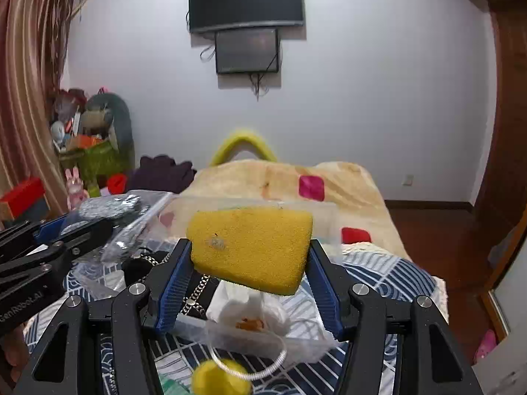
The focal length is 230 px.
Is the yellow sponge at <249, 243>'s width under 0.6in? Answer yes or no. No.
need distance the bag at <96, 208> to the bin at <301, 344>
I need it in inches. ~7.0in.
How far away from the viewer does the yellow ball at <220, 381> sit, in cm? ~12.8cm.
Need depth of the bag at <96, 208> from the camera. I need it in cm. ~15.0cm.
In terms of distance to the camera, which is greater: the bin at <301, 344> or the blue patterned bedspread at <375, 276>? The blue patterned bedspread.
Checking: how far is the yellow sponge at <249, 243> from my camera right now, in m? ~0.104m.
